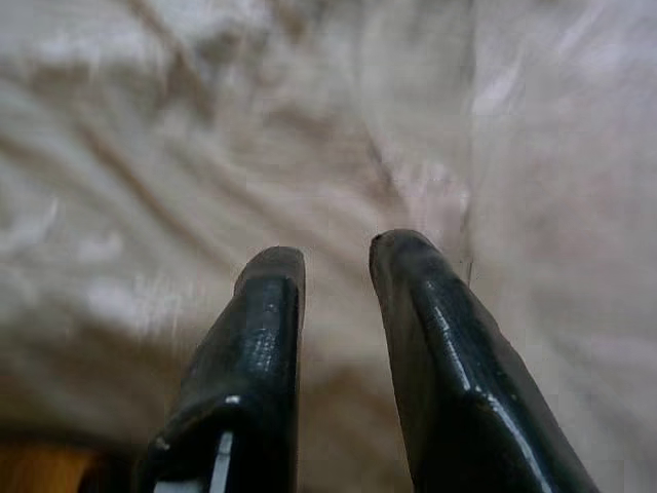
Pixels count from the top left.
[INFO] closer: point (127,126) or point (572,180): Point (572,180).
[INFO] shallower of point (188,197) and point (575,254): Point (575,254).
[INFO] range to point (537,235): 9 in.
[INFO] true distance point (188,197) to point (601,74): 11 in.
